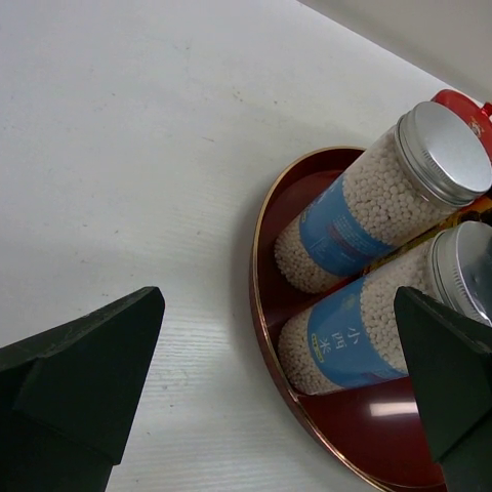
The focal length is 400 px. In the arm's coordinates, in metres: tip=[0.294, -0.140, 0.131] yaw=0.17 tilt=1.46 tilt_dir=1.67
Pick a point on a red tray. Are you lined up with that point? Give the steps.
Red tray: pixel (369, 425)
Going straight down, the gripper lands at: (177, 370)
Offset right in the image ≈ 0.142 m
Offset up in the image ≈ -0.020 m
Image right, in the arm's axes = (cos(yaw), sin(yaw)) = (cos(0.17), sin(0.17)) = (0.986, 0.169)
Image up, in the arm's axes = (-sin(yaw), cos(yaw)) = (-0.169, 0.986)
Move = offset right * image right + offset up * image up = 0.142 * (0.986, 0.169) + (-0.020) * (-0.169, 0.986) = (0.143, 0.004) m
New position = tip + move = (0.294, -0.140) + (0.143, 0.004) = (0.437, -0.136) m
Distance to move = sqrt(0.143^2 + 0.004^2) = 0.143 m
Lined up (within 0.02 m)? 0.143 >= 0.02, so no
